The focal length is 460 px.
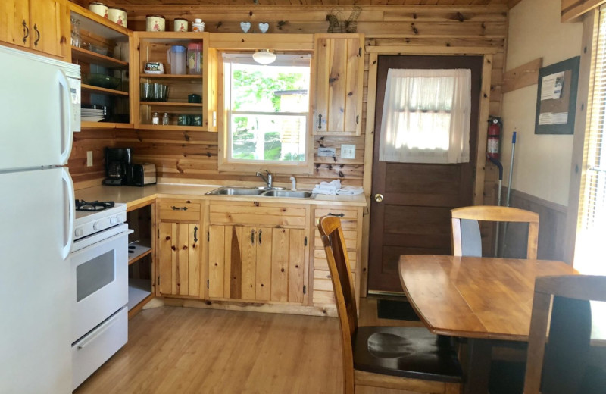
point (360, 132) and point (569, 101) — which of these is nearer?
point (569, 101)

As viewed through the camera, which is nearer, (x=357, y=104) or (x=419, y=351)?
(x=419, y=351)

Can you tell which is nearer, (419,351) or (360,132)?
(419,351)

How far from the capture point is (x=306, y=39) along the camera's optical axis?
3629 mm

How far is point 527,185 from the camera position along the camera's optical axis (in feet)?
10.3

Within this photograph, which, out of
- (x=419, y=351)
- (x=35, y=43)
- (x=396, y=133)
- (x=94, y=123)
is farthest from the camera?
(x=396, y=133)

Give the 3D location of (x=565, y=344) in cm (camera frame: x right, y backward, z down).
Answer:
(66, -116, 37)

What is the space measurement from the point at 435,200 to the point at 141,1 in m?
2.98

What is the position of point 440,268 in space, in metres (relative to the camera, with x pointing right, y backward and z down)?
(0.61, -2.04, 0.32)

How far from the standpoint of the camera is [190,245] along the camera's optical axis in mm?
3541

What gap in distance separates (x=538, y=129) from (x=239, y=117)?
2338 millimetres

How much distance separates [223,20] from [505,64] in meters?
2.34

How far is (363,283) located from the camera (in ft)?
13.0

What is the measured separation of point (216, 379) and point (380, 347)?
3.70ft

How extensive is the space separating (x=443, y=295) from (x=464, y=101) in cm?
250

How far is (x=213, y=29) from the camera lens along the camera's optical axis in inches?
153

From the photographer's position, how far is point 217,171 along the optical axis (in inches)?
159

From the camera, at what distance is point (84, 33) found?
11.4 feet

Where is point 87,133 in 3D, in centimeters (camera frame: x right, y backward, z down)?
(-172, -368, -50)

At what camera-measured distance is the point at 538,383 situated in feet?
3.90

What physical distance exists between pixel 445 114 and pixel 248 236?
6.15 feet

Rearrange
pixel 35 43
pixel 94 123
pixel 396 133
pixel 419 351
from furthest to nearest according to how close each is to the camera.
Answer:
pixel 396 133
pixel 94 123
pixel 35 43
pixel 419 351

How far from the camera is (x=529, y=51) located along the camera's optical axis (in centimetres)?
319
